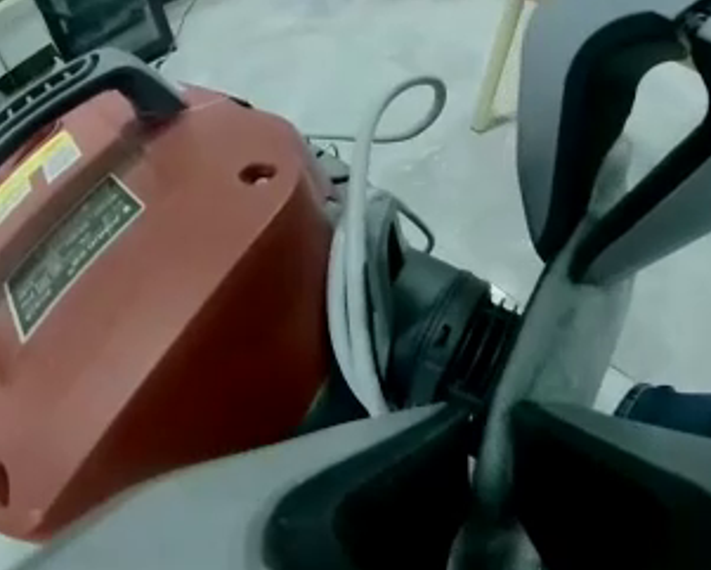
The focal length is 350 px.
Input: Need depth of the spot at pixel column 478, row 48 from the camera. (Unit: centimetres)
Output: 93.8 centimetres
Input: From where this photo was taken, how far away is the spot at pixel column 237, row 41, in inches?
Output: 45.4 inches
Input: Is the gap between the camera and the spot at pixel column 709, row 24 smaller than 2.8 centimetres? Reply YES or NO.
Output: NO
